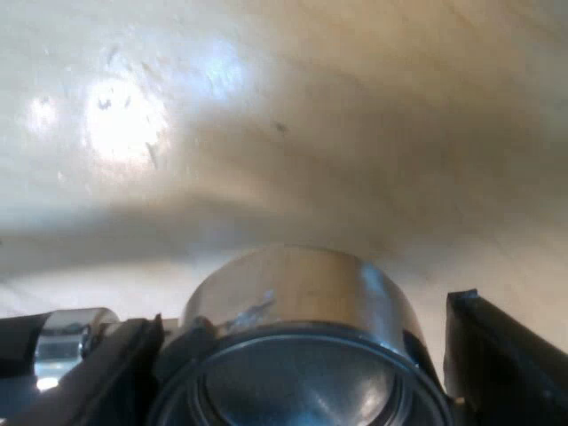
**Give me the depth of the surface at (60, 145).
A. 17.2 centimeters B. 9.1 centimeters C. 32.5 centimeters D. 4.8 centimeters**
A

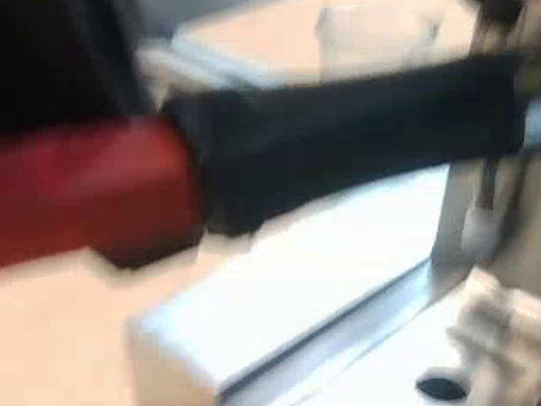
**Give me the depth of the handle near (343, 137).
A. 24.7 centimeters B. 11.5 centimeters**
A

